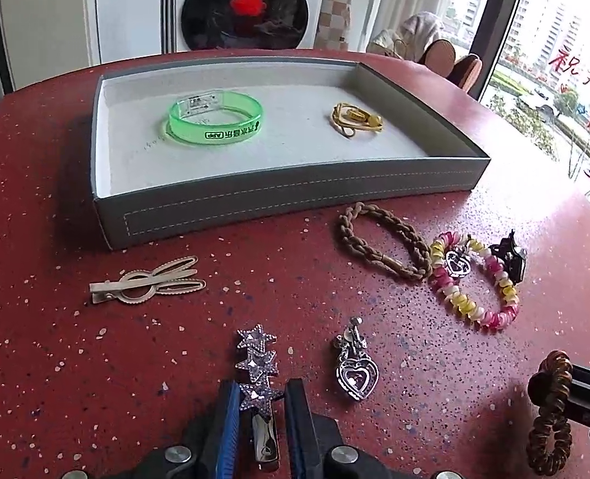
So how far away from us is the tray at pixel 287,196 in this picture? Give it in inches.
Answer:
7.4
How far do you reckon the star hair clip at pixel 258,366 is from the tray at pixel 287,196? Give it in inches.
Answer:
3.8
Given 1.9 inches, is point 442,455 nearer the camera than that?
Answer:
no
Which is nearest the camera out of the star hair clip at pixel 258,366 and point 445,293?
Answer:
star hair clip at pixel 258,366
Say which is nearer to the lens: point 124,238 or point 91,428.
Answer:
point 91,428
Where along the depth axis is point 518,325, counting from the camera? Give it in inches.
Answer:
7.0
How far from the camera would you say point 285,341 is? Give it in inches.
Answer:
5.7
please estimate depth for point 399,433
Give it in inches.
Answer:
4.8
